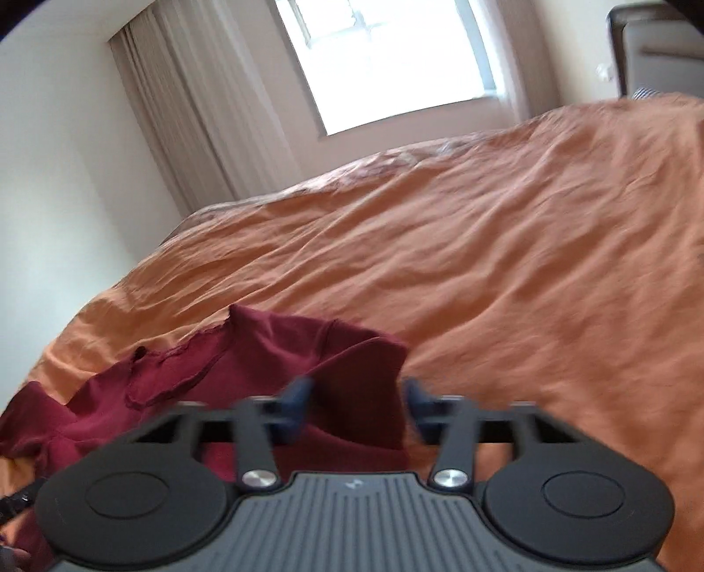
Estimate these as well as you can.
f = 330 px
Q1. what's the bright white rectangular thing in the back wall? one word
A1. Window

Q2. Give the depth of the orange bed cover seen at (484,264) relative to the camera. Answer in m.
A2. The orange bed cover seen at (484,264) sits about 0.27 m away.

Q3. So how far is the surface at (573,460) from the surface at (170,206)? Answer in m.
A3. approx 2.97 m

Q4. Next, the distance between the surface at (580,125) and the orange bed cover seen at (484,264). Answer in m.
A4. Around 0.40 m.

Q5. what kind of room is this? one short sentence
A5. It looks like a bedroom.

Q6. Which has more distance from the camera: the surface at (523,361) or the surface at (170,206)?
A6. It's the surface at (170,206).

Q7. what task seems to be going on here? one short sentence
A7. A maroon garment is being handled, possibly to fold it.

